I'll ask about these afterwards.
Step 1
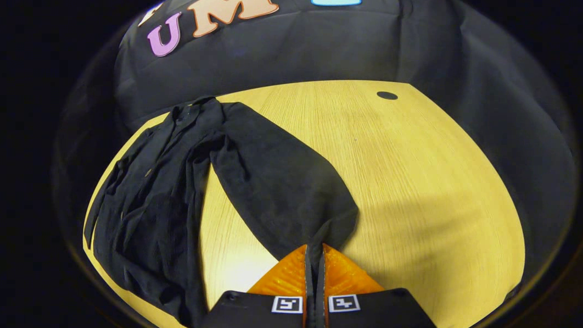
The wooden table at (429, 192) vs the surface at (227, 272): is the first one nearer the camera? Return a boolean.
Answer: False
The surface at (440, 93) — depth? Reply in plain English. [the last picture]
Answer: Its depth is about 464 millimetres.
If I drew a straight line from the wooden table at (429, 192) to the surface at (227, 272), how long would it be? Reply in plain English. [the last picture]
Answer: About 267 millimetres, straight-line.
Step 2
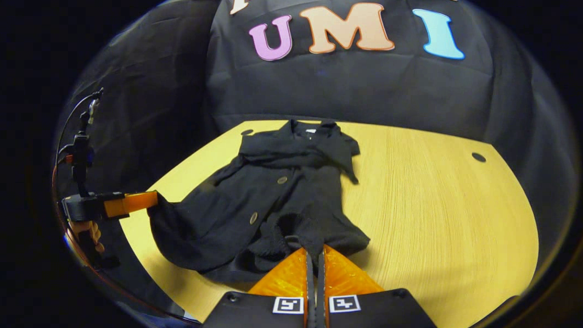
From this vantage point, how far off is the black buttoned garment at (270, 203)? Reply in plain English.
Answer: 298 millimetres.
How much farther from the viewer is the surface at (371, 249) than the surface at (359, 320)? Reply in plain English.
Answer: It's 168 millimetres deeper.
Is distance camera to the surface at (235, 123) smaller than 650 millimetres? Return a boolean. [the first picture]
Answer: True
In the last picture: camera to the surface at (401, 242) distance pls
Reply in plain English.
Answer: The depth is 204 millimetres.
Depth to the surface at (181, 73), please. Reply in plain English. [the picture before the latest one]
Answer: The camera is 632 millimetres from the surface at (181, 73).
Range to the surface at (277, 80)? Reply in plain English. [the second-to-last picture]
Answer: I'd estimate 621 millimetres.
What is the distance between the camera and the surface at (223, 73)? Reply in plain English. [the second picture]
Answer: That's 978 millimetres.
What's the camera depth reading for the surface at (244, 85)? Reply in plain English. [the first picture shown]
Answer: 660 millimetres from the camera.
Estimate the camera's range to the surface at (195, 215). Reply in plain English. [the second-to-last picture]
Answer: Roughly 206 millimetres from the viewpoint.
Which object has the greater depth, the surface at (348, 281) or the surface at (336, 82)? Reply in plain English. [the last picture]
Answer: The surface at (336, 82), it's more distant.
